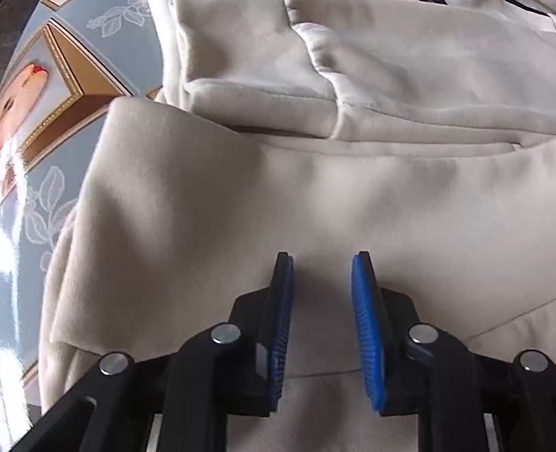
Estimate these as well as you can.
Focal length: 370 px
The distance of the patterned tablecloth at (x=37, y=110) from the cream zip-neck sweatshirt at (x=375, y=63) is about 0.194 metres.
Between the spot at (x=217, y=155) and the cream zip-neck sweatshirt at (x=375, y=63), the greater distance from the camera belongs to the cream zip-neck sweatshirt at (x=375, y=63).
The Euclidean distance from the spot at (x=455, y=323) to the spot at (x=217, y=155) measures 0.111 metres.
